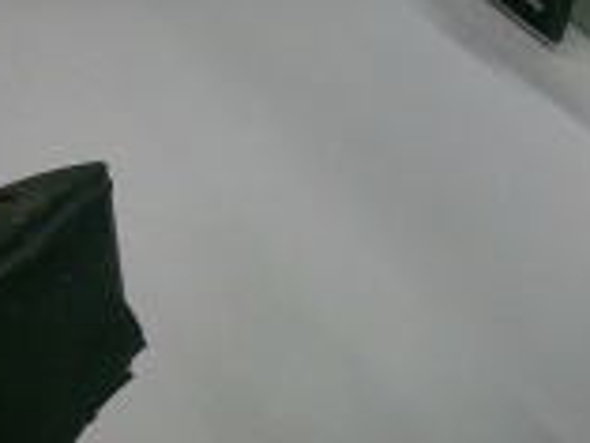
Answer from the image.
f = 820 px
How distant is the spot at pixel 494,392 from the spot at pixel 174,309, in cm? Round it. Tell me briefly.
Looks like 6 centimetres.
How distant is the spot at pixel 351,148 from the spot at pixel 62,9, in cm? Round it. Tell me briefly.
Looks like 8 centimetres.
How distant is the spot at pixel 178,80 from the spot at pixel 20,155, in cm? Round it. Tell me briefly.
Looks like 4 centimetres.
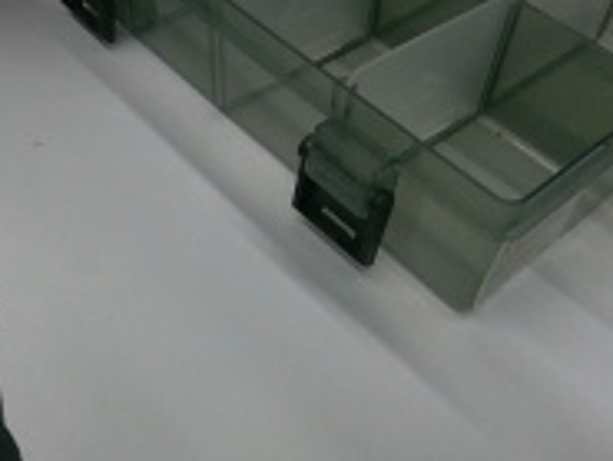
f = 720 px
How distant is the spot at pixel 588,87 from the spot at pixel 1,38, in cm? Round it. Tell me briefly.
Looks like 18 centimetres.
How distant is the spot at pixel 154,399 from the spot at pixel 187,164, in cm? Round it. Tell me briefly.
Looks like 7 centimetres.
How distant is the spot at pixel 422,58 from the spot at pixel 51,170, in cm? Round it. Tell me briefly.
Looks like 10 centimetres.
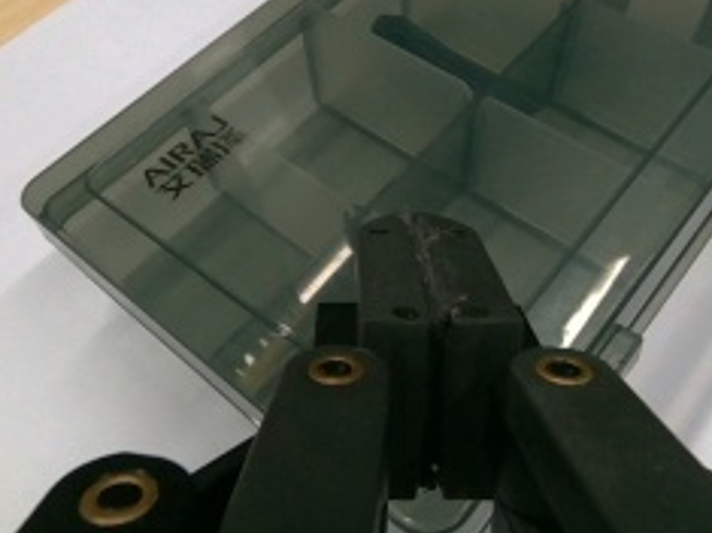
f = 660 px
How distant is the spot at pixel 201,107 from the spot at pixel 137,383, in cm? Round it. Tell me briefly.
Looks like 8 centimetres.
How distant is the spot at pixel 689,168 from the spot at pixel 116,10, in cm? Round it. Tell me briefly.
Looks like 23 centimetres.
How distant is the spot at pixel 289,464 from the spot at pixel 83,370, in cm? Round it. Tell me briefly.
Looks like 15 centimetres.
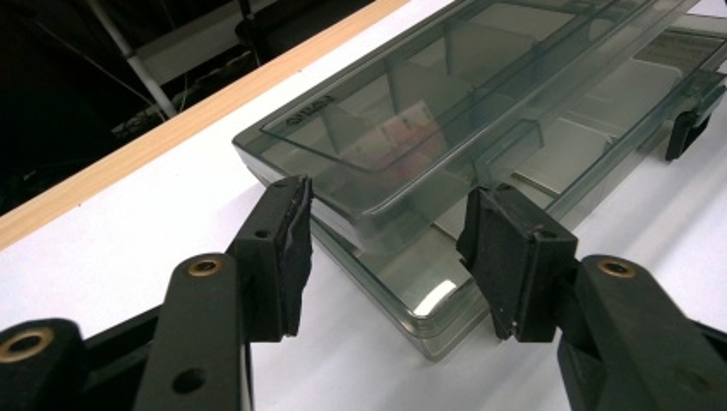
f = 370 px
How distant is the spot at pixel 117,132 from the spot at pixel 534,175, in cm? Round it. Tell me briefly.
Looks like 202 centimetres.
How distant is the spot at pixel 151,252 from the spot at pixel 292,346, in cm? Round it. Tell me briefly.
Looks like 12 centimetres.
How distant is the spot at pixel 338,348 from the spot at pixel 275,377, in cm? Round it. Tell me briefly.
Looks like 3 centimetres.
